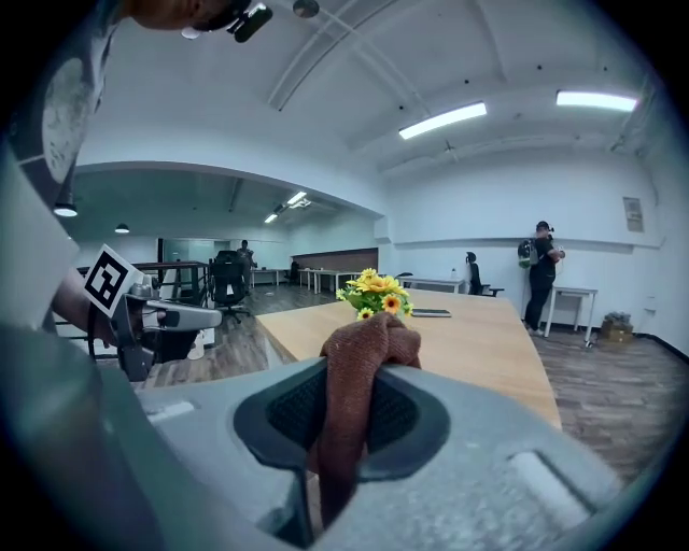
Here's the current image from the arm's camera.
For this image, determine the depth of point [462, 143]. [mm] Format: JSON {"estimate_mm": 2062}
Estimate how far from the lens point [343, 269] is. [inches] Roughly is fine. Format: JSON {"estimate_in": 203}
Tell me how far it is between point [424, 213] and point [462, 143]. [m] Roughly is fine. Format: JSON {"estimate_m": 1.57}
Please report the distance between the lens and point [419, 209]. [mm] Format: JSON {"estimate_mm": 3212}
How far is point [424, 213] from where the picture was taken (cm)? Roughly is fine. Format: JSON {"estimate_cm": 314}
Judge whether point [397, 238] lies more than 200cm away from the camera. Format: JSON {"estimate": true}
